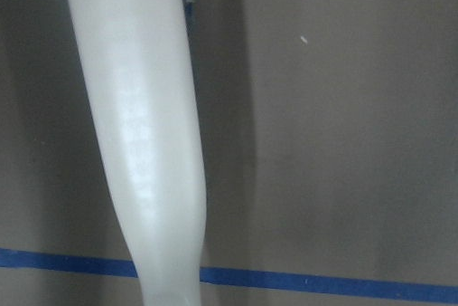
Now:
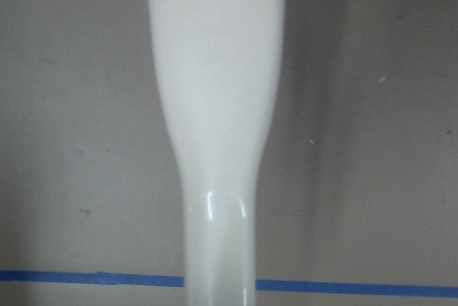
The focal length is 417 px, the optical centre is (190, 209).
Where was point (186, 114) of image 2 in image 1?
moved
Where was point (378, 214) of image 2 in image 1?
[406, 146]
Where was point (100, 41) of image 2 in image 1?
out of view
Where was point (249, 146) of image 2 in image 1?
moved
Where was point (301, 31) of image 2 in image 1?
out of view
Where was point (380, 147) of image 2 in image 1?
[410, 22]
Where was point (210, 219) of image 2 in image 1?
moved
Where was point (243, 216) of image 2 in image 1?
moved
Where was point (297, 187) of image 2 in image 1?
[269, 97]
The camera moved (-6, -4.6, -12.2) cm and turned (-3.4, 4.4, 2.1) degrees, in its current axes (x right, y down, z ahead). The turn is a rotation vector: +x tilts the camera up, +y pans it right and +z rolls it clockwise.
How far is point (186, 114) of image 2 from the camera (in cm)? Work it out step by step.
Same point in image 1: it moved, so can't triangulate
Depth by eye ≈ 12.3 cm
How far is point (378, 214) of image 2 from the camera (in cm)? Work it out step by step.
Same point in image 1: (406, 146)
Lens distortion: small
Corrected for the turn = (406, 146) rotated by (3.4, -4.4, -2.1) degrees = (366, 116)
Parallax in y = 116 - 214 = -98 px
Pixels from centre = 116 - 209 = -93 px
Depth = (focal length · move down - pixels from centre · move ahead) / parallax = (417 · (-4.6) - (-93) · (-12.2)) / (-98) = (-1918.2 - 1134.6) / (-98) = -3052.8 / (-98) = 31.2 cm
